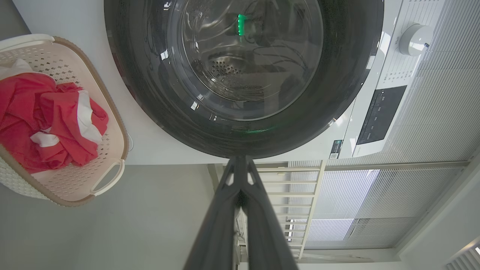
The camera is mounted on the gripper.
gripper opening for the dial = 2.2 inches
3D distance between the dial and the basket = 26.7 inches
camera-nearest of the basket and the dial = The dial
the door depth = 13.9 inches
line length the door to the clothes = 22.0 inches
